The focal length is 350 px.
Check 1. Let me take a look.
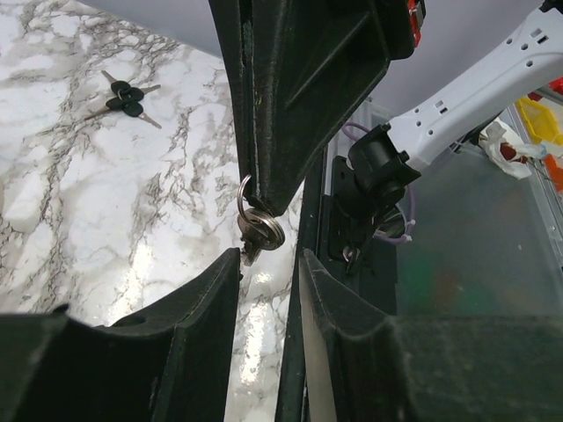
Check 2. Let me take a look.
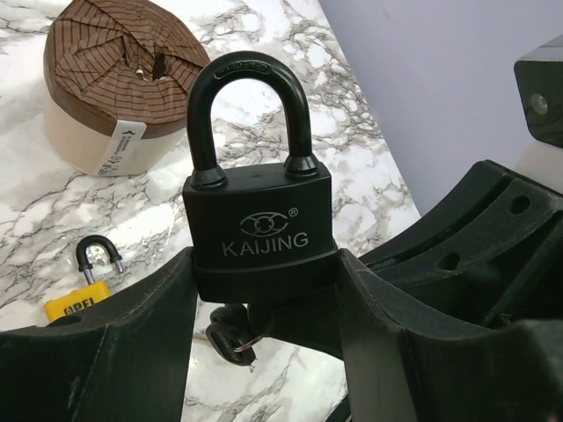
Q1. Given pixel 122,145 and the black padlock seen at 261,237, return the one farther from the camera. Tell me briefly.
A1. Pixel 122,145, it's more distant.

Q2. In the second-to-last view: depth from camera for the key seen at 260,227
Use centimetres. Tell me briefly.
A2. Around 12.4cm.

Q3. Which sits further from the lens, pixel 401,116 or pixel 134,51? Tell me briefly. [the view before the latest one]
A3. It's pixel 134,51.

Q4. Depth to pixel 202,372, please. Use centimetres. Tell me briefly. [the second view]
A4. The camera is 32.8cm from pixel 202,372.

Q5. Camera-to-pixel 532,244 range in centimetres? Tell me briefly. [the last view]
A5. Looks like 12.5cm.

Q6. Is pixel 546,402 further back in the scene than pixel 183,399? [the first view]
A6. no

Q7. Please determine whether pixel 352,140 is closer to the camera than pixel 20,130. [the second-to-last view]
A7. no

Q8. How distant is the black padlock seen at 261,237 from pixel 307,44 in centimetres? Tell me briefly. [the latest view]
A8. About 51.4cm, straight-line.

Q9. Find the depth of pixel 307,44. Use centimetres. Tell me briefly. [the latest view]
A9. 54.8cm, roughly.

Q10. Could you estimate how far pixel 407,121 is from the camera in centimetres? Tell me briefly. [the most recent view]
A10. Depth: 60.8cm.

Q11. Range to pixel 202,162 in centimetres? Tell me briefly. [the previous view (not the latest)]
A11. Roughly 50.0cm.

